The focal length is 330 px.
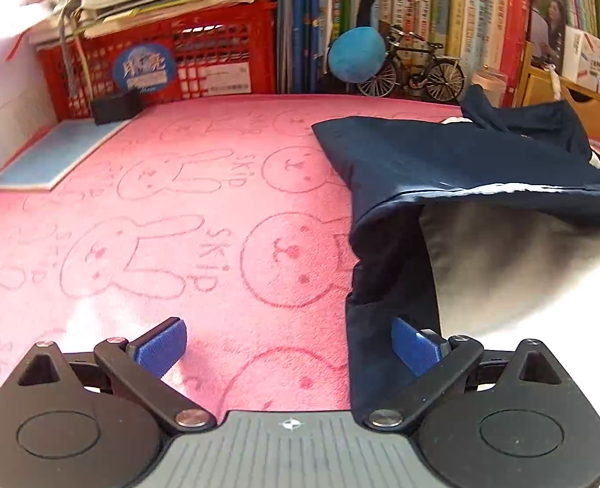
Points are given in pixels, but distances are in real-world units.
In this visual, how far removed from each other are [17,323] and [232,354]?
0.508 ft

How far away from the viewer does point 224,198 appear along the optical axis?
24.4 centimetres

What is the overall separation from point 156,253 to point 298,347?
11.3 cm

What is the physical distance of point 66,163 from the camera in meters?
0.302

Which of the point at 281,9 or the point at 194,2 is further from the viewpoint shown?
the point at 281,9

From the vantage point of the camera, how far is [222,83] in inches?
15.47

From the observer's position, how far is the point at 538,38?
1.120 ft

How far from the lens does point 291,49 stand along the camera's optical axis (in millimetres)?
373

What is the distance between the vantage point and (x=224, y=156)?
11.57 inches

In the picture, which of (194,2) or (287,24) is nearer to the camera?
(194,2)

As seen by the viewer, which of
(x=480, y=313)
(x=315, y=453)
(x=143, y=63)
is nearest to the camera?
(x=315, y=453)

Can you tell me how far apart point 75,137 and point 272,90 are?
279mm

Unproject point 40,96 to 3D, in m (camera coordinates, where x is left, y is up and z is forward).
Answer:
(0.413, 0.236, 0.364)

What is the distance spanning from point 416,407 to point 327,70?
424 mm

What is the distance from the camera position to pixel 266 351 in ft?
0.502

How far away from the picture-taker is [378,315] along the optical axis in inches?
6.28

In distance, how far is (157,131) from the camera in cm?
34.6

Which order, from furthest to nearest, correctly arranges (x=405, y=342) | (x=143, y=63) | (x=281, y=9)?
1. (x=143, y=63)
2. (x=281, y=9)
3. (x=405, y=342)

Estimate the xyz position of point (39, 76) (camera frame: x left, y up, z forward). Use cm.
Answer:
(41.2, 26.7, 35.0)

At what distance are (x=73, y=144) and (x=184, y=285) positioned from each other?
31.6 centimetres

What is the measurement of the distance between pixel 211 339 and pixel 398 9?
45.4 centimetres

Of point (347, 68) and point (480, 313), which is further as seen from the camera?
point (347, 68)

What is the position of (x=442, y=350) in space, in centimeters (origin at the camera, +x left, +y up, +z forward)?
(-4.7, -3.5, 9.7)
